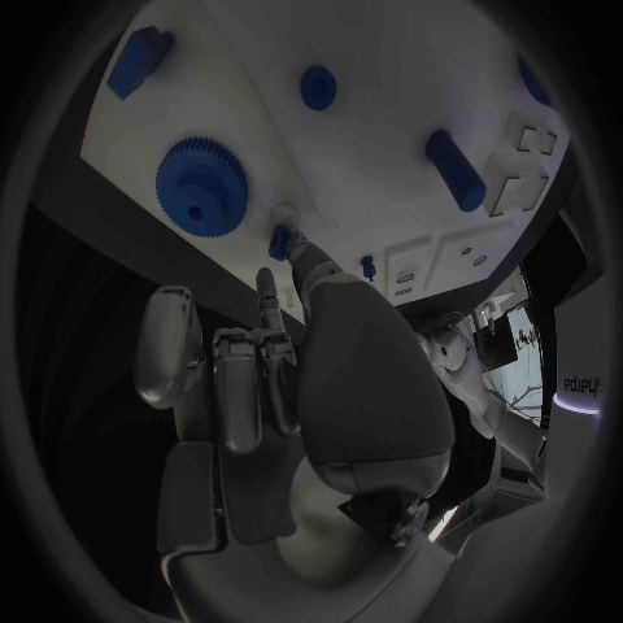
Guess how far the small blue peg at (279,242) is from the lens. In mm, please.

In this image, the depth of the small blue peg at (279,242) is roughly 124 mm.

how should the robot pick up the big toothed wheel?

grip it by the raised hub

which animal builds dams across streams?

a beaver

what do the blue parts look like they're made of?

plastic, by the look of it

Give the range difference of point (252,274) relative to point (175,214). In mm, please.

Point (252,274) sits deeper in the scene than point (175,214), by 101 mm.

Point (423,146) is how far from the camera (mm)?

The distance from the camera to point (423,146) is 68 mm.

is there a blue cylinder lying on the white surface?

yes, there's a blue cylinder on it.

I'm trying to figure out if point (382,181) or point (292,201) is closer to the camera. Which?

Point (382,181) and point (292,201) differ in depth, and the closer of them is point (382,181).

